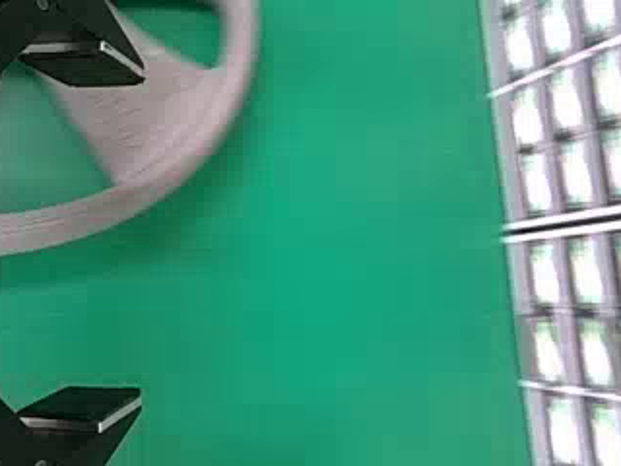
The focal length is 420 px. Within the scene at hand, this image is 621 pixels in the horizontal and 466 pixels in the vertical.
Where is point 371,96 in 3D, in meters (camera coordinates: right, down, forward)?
(0.059, -0.131, 0.399)

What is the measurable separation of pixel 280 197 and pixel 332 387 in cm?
16.0

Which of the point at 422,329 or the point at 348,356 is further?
the point at 422,329

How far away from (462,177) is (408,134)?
8.2cm

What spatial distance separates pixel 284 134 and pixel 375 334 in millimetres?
189

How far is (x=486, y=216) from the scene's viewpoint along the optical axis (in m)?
0.452

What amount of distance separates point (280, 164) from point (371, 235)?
0.341ft

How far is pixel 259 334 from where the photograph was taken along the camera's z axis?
32.0cm

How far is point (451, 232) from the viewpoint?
1.390ft

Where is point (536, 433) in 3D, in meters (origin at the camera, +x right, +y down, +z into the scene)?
(0.244, 0.218, 0.429)

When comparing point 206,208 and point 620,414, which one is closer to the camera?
point 206,208

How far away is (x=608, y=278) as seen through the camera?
371 mm

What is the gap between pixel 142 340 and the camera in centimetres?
28.8

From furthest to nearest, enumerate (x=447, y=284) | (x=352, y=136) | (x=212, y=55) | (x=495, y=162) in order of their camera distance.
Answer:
(x=495, y=162), (x=447, y=284), (x=352, y=136), (x=212, y=55)

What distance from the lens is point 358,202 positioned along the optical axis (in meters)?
0.377

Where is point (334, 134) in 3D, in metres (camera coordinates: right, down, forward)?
(0.022, -0.088, 0.376)

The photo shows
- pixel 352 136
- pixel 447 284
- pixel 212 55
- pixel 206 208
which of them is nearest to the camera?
pixel 206 208

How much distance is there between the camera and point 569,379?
399 millimetres

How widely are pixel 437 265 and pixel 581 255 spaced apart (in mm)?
142

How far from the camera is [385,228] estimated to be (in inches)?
15.22

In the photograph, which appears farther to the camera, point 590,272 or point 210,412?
point 590,272

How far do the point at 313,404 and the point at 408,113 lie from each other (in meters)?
0.287

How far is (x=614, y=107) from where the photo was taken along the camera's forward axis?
373 millimetres
